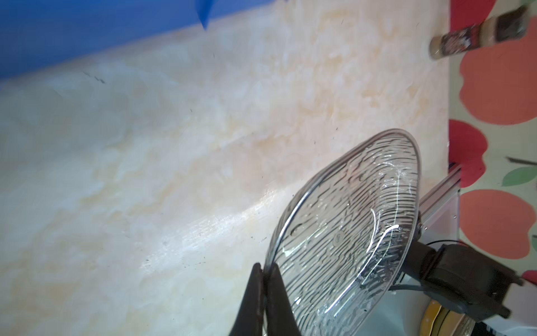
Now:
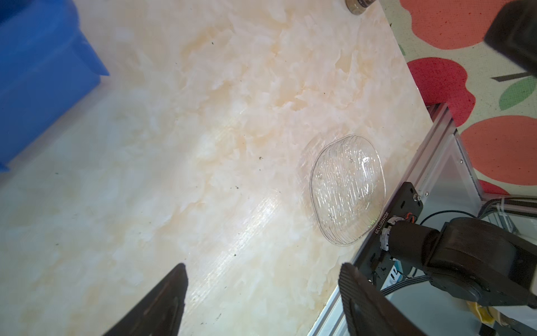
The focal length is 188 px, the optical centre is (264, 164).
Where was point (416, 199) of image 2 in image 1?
[419, 227]
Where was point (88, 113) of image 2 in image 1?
[250, 23]
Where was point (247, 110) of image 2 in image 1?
[343, 86]
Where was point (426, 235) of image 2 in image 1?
[427, 253]
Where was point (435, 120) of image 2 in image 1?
[449, 173]
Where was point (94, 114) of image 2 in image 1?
[253, 26]
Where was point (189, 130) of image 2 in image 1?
[304, 77]
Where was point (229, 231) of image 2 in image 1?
[296, 173]
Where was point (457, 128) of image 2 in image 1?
[461, 188]
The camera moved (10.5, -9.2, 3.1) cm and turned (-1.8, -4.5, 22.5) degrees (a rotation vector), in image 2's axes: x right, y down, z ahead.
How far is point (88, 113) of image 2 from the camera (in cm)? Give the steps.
In image 1: (250, 23)
Lens distortion: small, but non-square pixels can throw off triangulation
Depth ≈ 16.9 cm
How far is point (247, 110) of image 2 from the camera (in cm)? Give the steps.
In image 1: (343, 86)
Lens distortion: small
Without the rotation = (343, 86) rotated by (1.8, 4.5, -22.5) degrees = (323, 48)
Parallax in x = 323 − 247 = 76 px
Pixels from centre = 323 − 264 = 59 px
Depth = (focal length × move right − pixels from centre × move ahead) ÷ parallax = (188 × 10.5 − 59 × 3.1) ÷ 76 = (1974 − 182.9) ÷ 76 = 1791.1 ÷ 76 = 23.6 cm
